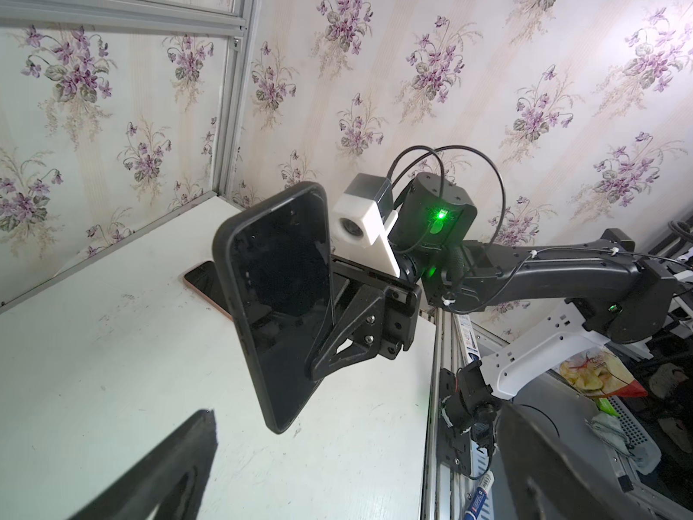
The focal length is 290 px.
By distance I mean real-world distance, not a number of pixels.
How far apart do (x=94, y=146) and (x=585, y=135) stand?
934 mm

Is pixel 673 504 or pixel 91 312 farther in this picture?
pixel 673 504

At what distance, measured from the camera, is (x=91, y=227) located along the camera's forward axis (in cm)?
58.1

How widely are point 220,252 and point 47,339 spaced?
1.716 ft

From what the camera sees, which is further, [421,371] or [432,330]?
[432,330]

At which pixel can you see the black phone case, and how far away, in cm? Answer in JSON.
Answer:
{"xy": [225, 252], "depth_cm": 12.7}

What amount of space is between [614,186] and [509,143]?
0.240 meters

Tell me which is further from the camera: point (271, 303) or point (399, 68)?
point (399, 68)

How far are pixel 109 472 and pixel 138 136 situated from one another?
0.534 meters

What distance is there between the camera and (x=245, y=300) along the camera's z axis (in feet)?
0.469

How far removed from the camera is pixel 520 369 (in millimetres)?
474

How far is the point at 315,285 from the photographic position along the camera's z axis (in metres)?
0.191

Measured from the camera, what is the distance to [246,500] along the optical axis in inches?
16.15

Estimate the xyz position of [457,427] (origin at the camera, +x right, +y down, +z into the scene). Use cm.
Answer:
(22.5, 31.6, 58.0)

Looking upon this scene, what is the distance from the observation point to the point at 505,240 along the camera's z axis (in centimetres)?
73.1

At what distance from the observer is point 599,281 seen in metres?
0.338

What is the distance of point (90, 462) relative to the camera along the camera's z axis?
1.257 ft

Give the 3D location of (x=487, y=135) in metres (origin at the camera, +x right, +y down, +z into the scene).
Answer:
(0.317, -0.259, 0.633)
